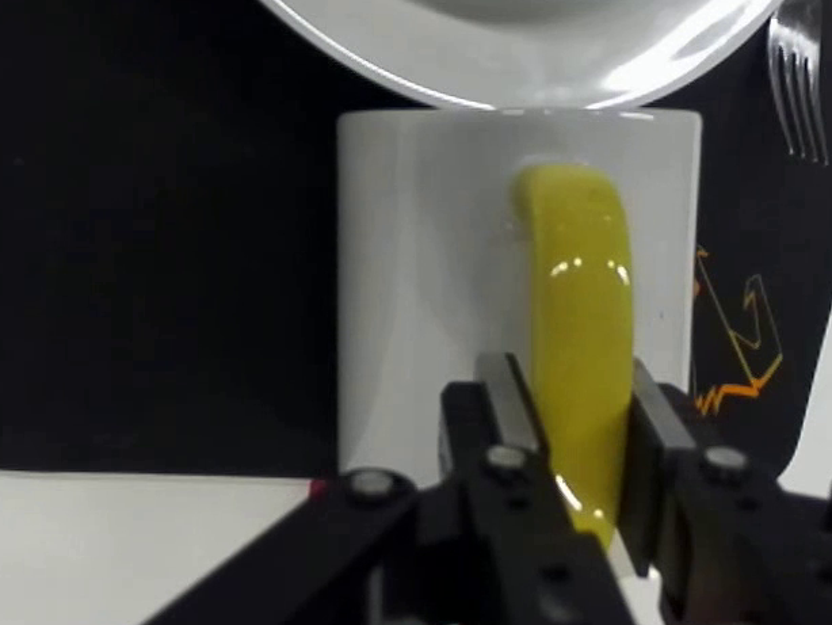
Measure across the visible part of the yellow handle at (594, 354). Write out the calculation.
Actual size ~ 1.6 cm
Endpoints: (531, 359), (632, 352)
Size in the image = sqrt((632 - 531)**2 + (359 - 352)**2) = 101 px
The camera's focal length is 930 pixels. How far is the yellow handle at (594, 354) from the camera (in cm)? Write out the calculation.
Distance = focal length * actual size / size in the image = 930 * 1.6 / 101 = 14.7 cm
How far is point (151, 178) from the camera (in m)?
0.220
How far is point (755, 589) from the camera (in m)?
0.100
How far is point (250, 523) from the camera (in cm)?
25.1
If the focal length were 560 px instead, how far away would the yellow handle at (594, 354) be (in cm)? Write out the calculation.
Distance = focal length * actual size / size in the image = 560 * 1.6 / 101 = 8.9 cm
